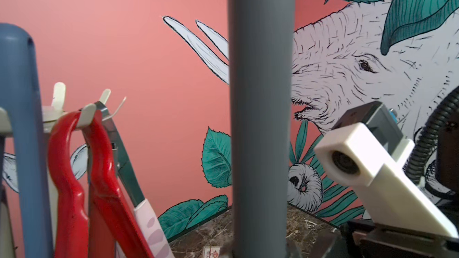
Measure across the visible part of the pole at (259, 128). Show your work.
Actual size ~ 1.7 cm
Edges: (231, 128), (289, 128)
Apparent size = 289 - 231 = 58 px
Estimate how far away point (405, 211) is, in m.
0.139
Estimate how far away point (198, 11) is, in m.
0.633
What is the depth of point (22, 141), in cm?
10.3
